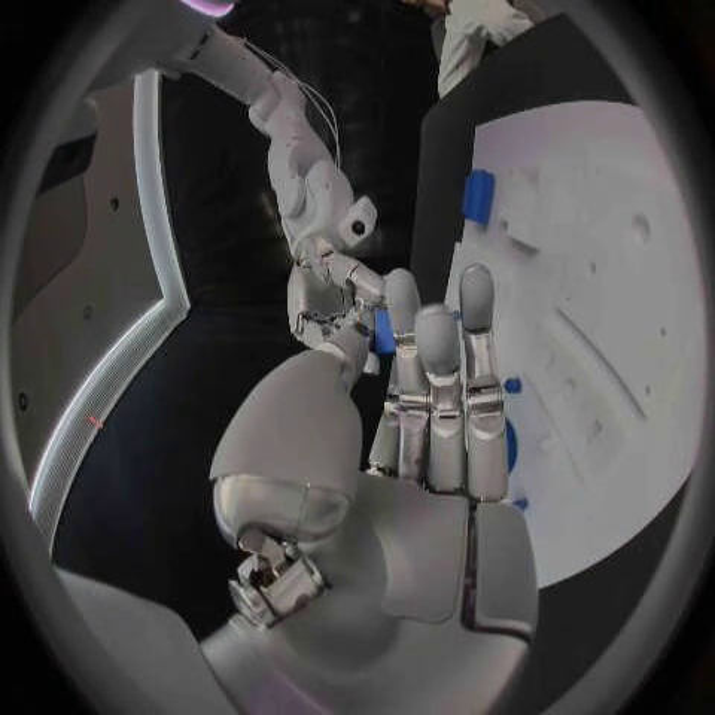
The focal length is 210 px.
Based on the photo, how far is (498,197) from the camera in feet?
0.657

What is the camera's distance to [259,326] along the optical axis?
1.124m

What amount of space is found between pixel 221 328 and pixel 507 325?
143.2 cm

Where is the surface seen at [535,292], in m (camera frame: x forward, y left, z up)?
(0.159, -0.181, 0.054)

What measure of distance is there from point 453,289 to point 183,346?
4.831ft

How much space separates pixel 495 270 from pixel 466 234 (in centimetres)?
9.7

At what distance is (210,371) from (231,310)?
46.3cm

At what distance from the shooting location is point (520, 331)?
0.185 meters

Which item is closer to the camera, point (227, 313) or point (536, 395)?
point (536, 395)

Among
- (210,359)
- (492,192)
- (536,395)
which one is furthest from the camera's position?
(210,359)

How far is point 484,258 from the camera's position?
0.832ft

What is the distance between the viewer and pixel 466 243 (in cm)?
29.8

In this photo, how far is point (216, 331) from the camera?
111.7cm

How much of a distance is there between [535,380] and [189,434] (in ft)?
3.775

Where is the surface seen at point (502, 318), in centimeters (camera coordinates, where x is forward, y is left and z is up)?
(21.7, -17.9, 4.0)

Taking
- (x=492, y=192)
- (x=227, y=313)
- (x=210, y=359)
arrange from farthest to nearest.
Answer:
(x=227, y=313), (x=210, y=359), (x=492, y=192)

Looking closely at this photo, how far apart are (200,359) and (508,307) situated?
1353mm

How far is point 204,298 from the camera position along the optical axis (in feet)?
3.985

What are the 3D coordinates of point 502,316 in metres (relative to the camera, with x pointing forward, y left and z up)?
(0.217, -0.179, 0.042)

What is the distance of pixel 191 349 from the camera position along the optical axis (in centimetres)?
101.0

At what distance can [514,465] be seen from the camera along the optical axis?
0.600ft
